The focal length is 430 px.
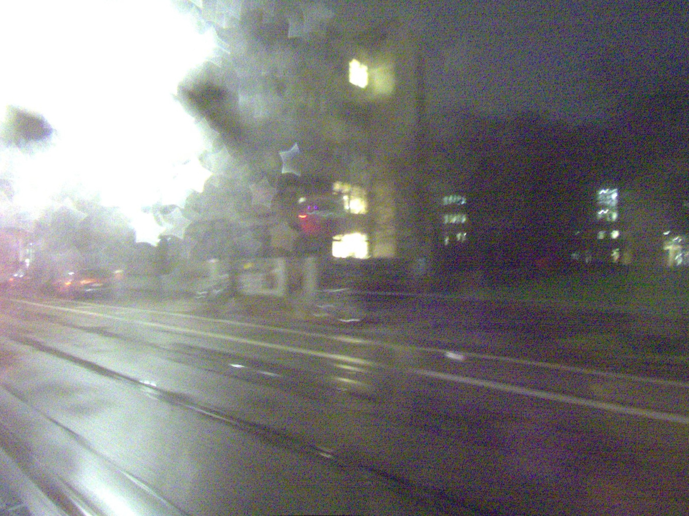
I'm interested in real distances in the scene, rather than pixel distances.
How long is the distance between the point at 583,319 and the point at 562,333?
2662mm

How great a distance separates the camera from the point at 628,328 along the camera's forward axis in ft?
31.2

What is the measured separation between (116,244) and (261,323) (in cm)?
4588

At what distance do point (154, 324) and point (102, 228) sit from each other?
50.3 metres

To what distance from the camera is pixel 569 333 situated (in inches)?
348

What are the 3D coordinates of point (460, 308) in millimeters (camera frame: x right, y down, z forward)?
(3602, 1533, 13578)

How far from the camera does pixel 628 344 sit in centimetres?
785

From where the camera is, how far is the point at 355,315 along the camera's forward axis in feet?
39.8

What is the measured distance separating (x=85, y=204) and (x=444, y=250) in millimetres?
47553

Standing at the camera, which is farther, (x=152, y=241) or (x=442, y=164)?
(x=152, y=241)

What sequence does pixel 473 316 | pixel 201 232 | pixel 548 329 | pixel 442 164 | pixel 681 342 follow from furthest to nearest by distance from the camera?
pixel 201 232 > pixel 442 164 > pixel 473 316 > pixel 548 329 > pixel 681 342

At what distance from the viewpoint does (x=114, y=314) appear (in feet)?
45.5

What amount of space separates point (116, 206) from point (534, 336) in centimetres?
5192

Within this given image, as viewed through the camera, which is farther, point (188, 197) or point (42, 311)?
point (188, 197)

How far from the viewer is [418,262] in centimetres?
4330

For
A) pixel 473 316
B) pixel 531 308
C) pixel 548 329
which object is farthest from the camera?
pixel 531 308

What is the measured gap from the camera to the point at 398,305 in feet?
48.3

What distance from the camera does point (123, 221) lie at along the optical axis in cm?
4997

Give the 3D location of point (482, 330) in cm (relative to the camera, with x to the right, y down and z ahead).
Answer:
(305, 157, 973)

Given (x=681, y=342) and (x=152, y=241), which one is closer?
(x=681, y=342)

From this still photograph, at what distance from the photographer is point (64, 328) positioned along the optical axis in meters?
10.6

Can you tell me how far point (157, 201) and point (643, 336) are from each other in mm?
45184

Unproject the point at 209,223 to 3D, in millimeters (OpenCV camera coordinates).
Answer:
(-12087, -3010, 37712)
